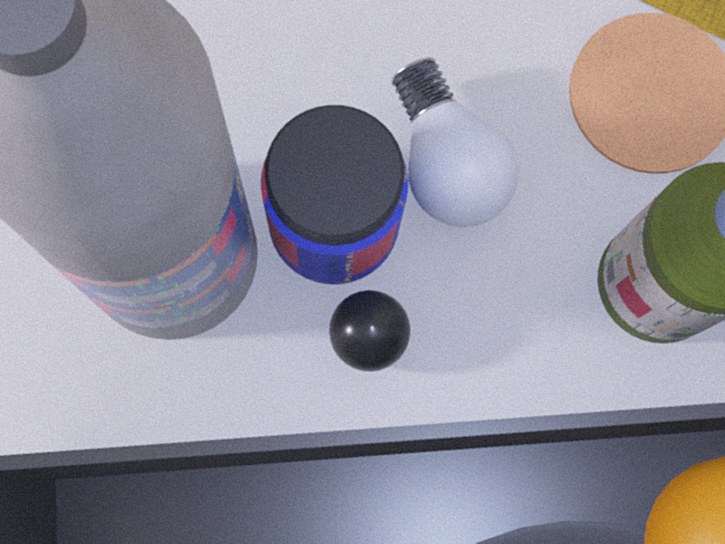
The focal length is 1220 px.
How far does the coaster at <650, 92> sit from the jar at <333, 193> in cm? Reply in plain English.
The jar at <333, 193> and the coaster at <650, 92> are 20.6 cm apart.
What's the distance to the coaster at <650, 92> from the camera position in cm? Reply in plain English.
Relative to the camera, the coaster at <650, 92> sits at a depth of 63.7 cm.
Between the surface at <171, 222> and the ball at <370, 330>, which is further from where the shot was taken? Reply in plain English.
Between the surface at <171, 222> and the ball at <370, 330>, the one that lies farther from the camera is the ball at <370, 330>.
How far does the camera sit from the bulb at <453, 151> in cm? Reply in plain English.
As far as I can tell, the bulb at <453, 151> is 57.6 cm from the camera.
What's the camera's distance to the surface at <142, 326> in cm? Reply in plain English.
From where the picture was taken, the surface at <142, 326> is about 57.1 cm away.
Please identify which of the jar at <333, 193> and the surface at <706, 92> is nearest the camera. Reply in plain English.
For the jar at <333, 193> versus the surface at <706, 92>, closer to the camera is the jar at <333, 193>.
